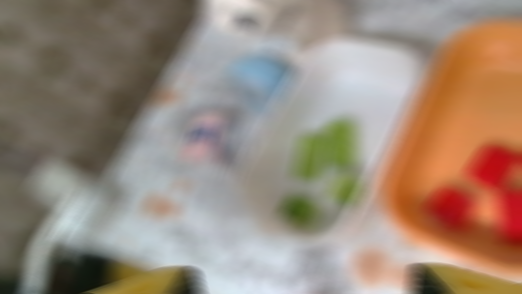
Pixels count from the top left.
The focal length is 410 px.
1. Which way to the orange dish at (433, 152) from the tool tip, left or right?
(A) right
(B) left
A
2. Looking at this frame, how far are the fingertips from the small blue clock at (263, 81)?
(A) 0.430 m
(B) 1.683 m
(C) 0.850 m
A
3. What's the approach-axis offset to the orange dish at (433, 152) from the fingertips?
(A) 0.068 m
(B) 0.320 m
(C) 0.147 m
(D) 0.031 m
B
